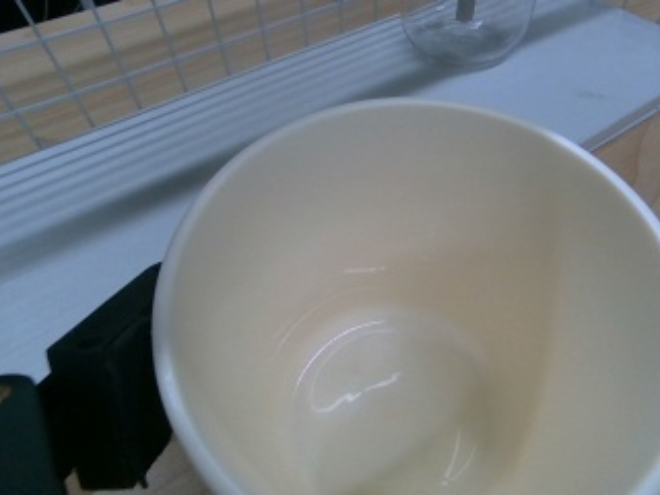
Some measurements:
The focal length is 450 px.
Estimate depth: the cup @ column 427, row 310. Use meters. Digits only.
0.124

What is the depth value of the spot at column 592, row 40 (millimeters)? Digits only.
255

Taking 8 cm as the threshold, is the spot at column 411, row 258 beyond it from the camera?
yes

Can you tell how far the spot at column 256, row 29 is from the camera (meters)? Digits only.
0.310

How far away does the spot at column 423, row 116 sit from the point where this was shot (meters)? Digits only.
0.092

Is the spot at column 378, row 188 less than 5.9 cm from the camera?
no

